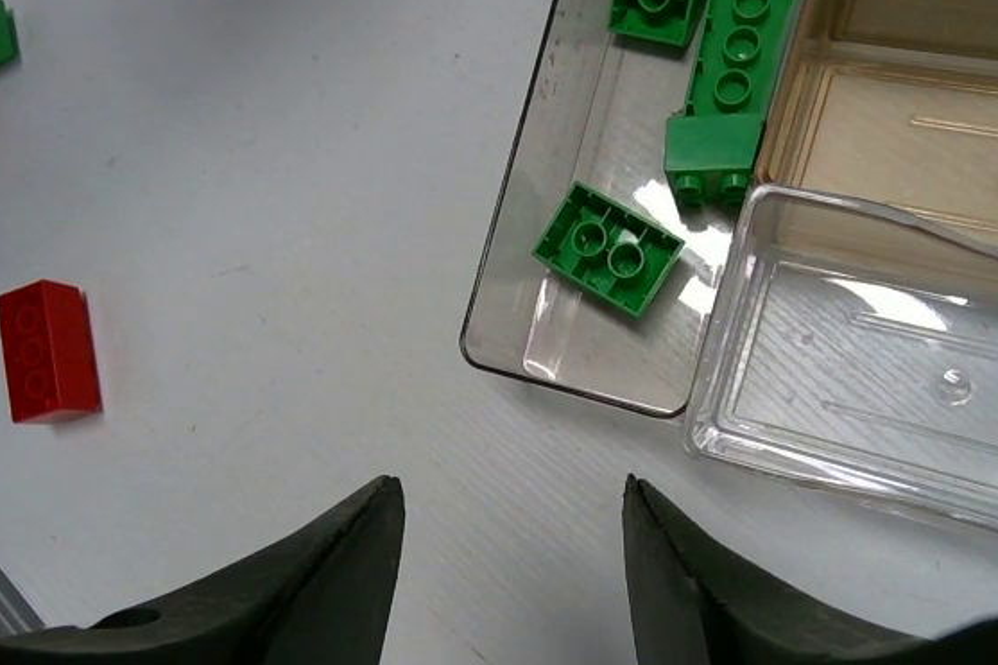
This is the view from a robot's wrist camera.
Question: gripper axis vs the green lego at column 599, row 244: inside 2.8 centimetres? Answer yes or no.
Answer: no

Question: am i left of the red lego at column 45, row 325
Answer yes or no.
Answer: no

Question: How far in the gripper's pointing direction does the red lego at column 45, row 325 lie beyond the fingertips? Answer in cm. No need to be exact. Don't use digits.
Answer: sixteen centimetres

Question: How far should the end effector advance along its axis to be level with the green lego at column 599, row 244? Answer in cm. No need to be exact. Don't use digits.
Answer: fourteen centimetres

